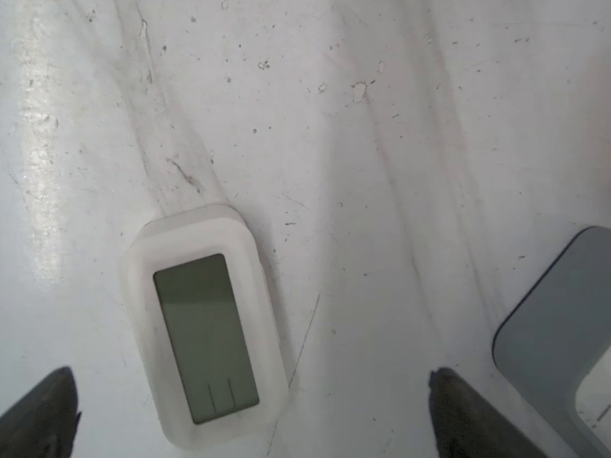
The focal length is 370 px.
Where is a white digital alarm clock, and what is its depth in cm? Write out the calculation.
Location: (204, 332)
Opposite edges: (138, 346), (271, 306)
Size in pixels = sqrt((271 - 138)**2 + (346 - 306)**2) = 139 px
True size ~ 5.3 cm
Depth = focal length * true size / size in pixels = 370 * 5.3 / 139 = 14.1 cm
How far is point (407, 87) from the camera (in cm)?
18.3
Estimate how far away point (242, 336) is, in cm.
14.7
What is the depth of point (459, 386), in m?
0.084
